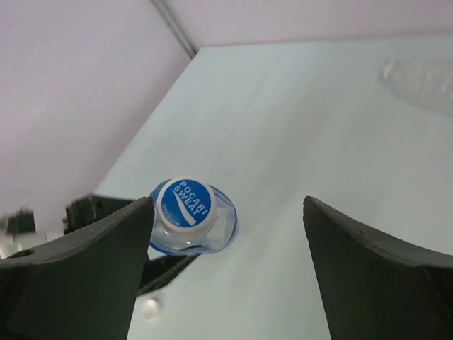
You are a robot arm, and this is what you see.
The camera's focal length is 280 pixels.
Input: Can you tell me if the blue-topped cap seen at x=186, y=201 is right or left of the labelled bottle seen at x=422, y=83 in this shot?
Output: left
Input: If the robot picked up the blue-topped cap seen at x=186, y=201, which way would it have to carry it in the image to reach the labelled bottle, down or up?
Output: up
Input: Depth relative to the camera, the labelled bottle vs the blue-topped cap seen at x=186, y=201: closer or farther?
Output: farther
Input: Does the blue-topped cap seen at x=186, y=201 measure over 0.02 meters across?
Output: yep
